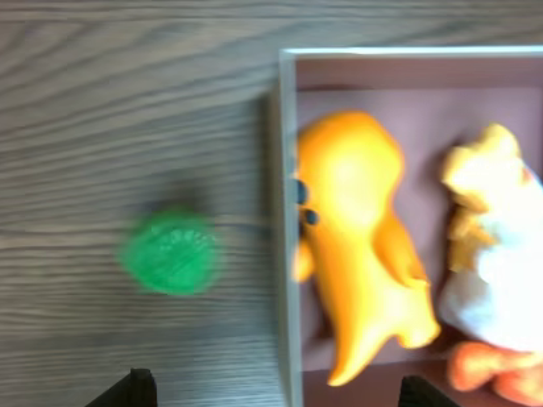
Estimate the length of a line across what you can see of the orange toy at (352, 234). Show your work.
Real size ≈ 13.2 cm
Opposite edges: (327, 116), (378, 350)
Size in the image = sqrt((378 - 327)^2 + (350 - 116)^2) = 239 px
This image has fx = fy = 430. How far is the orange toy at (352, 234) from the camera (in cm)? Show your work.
Distance from the camera = focal length * real size / size in the image = 430 * 13.2 / 239 = 23.7 cm
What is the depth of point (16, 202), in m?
0.262
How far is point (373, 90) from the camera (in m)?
0.273
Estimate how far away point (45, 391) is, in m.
0.280
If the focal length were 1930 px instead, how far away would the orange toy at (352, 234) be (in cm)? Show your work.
Distance from the camera = focal length * real size / size in the image = 1930 * 13.2 / 239 = 106.6 cm
